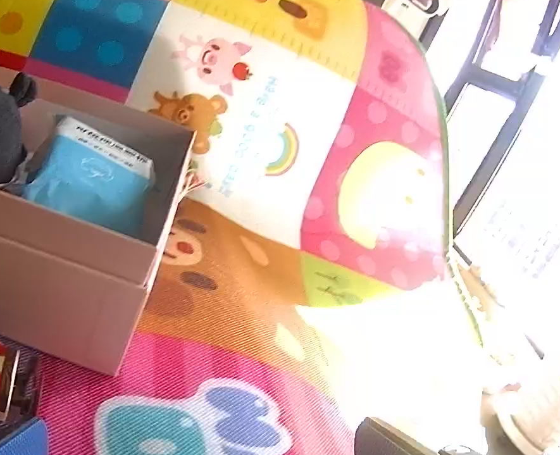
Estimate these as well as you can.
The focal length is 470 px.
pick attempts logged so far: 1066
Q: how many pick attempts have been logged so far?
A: 1066 pick attempts have been logged so far.
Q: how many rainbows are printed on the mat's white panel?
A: There is one rainbow on the white panel.
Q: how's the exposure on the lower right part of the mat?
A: blown out by bright light
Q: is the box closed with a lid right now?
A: no, it's open
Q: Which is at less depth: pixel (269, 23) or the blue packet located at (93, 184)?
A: The blue packet located at (93, 184) is the nearer one.
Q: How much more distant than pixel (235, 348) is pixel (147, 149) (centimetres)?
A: About 9.3 cm further away.
